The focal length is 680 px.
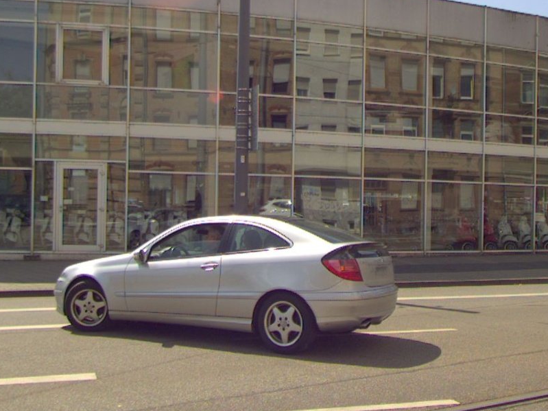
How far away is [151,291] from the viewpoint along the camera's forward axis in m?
7.72

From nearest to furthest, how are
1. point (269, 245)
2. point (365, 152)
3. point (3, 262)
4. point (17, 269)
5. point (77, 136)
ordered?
point (269, 245) < point (17, 269) < point (3, 262) < point (77, 136) < point (365, 152)

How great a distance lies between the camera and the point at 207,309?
7.46 meters

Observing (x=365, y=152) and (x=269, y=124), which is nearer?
(x=269, y=124)

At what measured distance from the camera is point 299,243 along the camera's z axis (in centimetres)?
676

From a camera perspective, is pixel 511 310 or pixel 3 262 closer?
pixel 511 310

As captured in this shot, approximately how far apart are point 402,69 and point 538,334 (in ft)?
61.7

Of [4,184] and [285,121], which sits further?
[4,184]

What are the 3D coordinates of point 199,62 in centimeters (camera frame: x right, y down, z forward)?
(-200, -366, 1800)

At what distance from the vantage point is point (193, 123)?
17.0m

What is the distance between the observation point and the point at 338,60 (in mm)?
23796

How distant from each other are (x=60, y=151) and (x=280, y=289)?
1095 centimetres

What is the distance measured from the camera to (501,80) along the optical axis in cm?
2565

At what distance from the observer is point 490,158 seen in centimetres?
2172

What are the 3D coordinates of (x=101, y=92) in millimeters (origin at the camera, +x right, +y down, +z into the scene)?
(-4230, -2651, 16474)

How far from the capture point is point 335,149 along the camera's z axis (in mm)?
19561

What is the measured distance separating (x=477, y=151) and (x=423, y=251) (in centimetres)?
385

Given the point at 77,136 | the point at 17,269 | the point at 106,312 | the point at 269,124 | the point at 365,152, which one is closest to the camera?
the point at 106,312

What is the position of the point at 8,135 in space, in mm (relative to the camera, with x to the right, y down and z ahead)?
(-6889, -1748, 17383)

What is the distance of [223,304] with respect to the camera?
725 centimetres

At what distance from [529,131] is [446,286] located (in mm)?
10338

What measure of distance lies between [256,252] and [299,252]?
54cm

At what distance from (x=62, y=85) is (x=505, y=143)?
1282 cm
